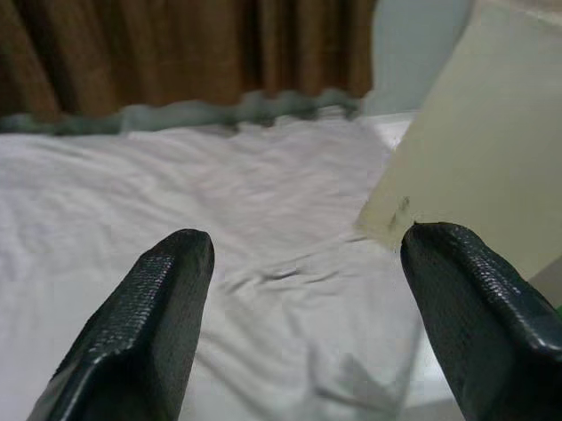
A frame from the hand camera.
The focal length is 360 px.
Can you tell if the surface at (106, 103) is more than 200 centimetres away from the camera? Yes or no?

no

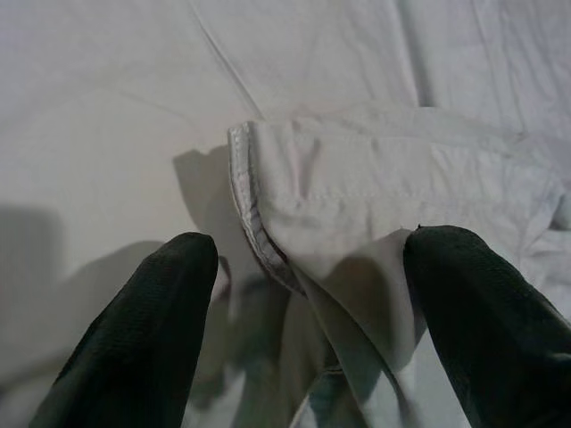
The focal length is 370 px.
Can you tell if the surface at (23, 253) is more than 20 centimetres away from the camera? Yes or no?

no

